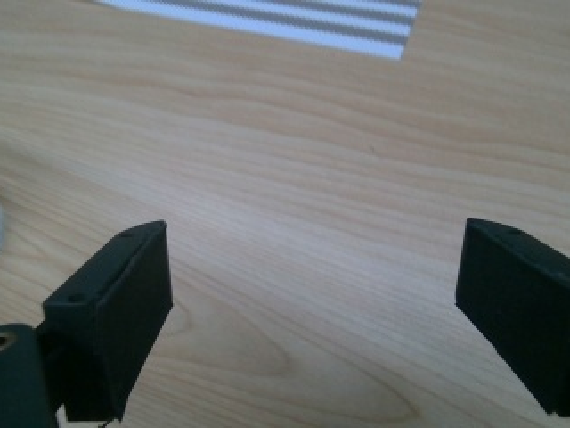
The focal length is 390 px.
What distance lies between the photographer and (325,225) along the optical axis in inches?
6.18

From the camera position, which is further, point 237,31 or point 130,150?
point 237,31

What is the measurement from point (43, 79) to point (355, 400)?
0.230 meters

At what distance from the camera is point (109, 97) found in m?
0.207

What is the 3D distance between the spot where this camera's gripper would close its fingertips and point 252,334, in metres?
0.042

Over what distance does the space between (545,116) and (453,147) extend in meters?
0.055

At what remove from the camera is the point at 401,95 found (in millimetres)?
203

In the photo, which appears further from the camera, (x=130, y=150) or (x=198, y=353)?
(x=130, y=150)

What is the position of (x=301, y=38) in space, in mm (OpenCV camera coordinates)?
(10, -107, 235)

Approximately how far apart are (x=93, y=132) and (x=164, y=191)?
0.057 metres

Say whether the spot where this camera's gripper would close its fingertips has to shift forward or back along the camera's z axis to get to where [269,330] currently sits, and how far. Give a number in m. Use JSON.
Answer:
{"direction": "forward", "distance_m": 0.020}

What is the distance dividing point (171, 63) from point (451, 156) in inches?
6.35

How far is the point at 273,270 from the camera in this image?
0.479 feet

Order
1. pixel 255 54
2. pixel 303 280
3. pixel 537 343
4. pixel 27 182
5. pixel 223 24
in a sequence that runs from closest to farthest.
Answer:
pixel 537 343, pixel 303 280, pixel 27 182, pixel 255 54, pixel 223 24

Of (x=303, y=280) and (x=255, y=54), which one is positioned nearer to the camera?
(x=303, y=280)

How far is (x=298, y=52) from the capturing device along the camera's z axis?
0.226 meters

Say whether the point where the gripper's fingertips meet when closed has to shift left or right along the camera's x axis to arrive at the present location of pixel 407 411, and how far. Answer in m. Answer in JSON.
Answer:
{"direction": "right", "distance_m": 0.030}

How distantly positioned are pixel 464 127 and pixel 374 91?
0.048m

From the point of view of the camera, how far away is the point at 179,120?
0.194 meters

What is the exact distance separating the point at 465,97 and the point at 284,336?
0.155 metres

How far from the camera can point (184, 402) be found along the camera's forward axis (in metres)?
0.120

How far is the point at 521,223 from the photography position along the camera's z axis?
0.512 ft

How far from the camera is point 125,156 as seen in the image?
181mm

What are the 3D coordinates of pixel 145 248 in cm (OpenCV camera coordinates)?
(-3.0, 0.7, 8.2)

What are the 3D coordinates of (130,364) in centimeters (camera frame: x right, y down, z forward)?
(-3.0, 2.9, 7.4)

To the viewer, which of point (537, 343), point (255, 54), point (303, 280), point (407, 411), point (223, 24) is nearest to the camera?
point (537, 343)

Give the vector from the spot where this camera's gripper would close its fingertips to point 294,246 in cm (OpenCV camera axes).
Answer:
(-0.4, 0.4, 3.9)
